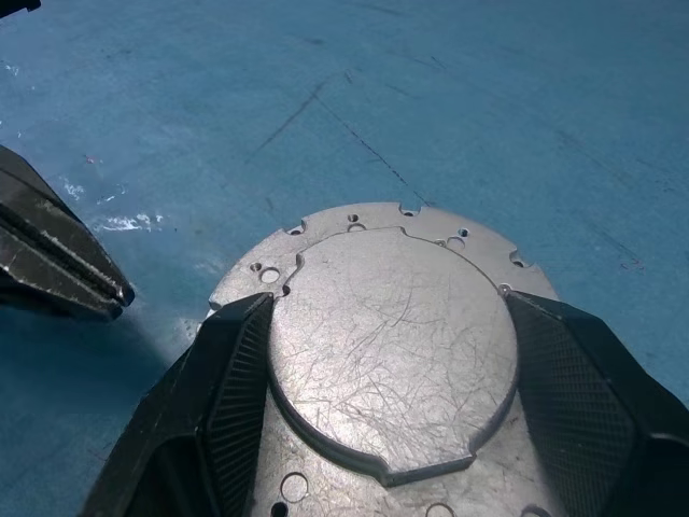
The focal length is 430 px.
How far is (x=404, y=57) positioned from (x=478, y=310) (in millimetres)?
195

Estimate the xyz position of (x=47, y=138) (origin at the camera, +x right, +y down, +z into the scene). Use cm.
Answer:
(-13.2, -5.5, 19.1)

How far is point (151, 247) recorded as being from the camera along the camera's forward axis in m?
0.157

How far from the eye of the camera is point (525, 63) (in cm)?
25.1

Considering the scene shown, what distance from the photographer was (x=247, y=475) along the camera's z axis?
0.255ft

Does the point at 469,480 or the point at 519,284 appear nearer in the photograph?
the point at 469,480

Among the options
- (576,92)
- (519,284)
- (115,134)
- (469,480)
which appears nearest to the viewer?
(469,480)

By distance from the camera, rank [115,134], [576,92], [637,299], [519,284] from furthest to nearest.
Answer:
1. [576,92]
2. [115,134]
3. [637,299]
4. [519,284]

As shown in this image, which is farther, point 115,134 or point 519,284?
point 115,134

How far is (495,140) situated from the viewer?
0.674 ft

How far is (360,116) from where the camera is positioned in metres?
0.210

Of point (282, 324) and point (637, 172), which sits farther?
point (637, 172)

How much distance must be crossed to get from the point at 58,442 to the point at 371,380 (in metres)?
0.091

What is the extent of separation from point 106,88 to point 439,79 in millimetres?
177

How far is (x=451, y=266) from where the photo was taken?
0.109 meters

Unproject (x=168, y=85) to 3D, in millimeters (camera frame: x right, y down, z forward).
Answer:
(-88, -90, 219)

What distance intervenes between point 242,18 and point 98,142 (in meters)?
0.132

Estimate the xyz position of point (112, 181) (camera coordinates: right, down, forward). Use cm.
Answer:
(-9.4, -3.3, 17.6)

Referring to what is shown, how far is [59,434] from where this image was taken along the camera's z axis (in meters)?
0.116

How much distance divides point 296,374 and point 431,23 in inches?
10.39

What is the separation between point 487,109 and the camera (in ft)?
0.723

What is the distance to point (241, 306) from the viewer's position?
3.74 inches

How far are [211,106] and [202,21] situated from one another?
90 millimetres
